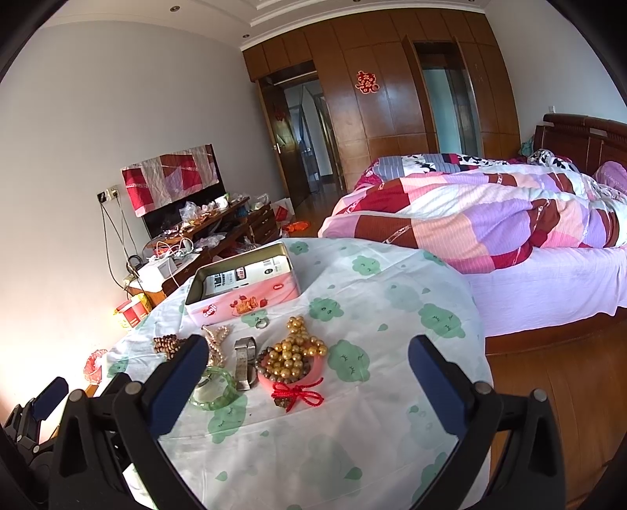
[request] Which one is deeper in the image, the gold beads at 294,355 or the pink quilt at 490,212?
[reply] the pink quilt
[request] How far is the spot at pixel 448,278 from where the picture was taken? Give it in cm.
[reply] about 31.6 cm
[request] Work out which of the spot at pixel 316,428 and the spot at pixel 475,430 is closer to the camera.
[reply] the spot at pixel 475,430
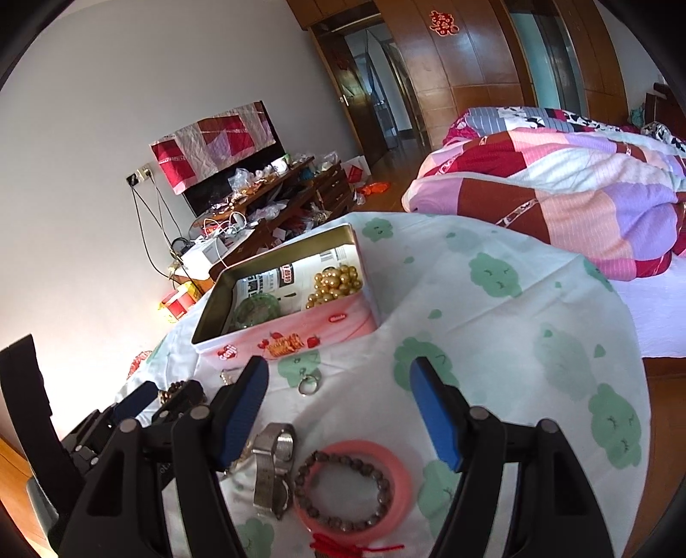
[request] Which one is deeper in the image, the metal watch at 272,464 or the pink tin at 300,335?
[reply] the pink tin
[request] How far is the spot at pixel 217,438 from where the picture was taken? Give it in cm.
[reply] about 6.5 cm
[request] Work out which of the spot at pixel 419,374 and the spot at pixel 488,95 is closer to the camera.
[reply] the spot at pixel 419,374
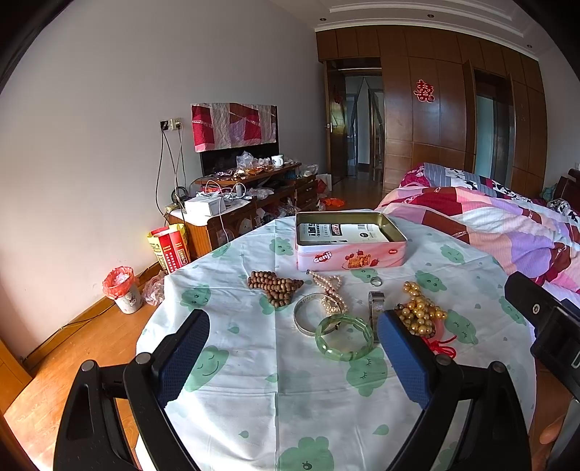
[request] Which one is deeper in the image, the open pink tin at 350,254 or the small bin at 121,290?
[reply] the small bin
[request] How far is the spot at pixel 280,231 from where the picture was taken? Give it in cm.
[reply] about 48.8 cm
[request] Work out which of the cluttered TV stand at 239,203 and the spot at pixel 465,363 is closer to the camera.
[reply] the spot at pixel 465,363
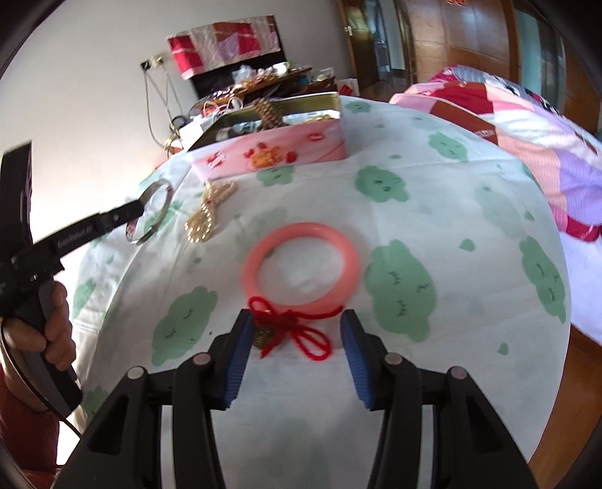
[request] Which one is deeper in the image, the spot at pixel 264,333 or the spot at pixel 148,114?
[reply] the spot at pixel 148,114
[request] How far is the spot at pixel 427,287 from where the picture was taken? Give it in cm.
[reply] about 12.0 cm
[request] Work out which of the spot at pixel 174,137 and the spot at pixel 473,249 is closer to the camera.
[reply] the spot at pixel 473,249
